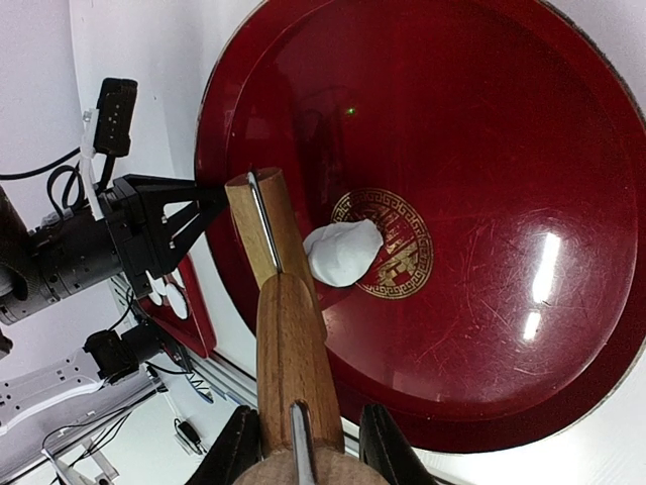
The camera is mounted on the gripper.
(1) Which is closest to the camera between the surface at (39, 327) and the surface at (366, 353)?
Solution: surface at (366, 353)
(2) Which is closest to the camera between the surface at (602, 141) and the surface at (471, 448)?
Solution: surface at (602, 141)
(3) Which is closest to the camera between the surface at (607, 248) and the surface at (156, 230)?
Solution: surface at (607, 248)
(4) What's the distance from my viewpoint to the surface at (169, 119) (cm)?
Solution: 31.0
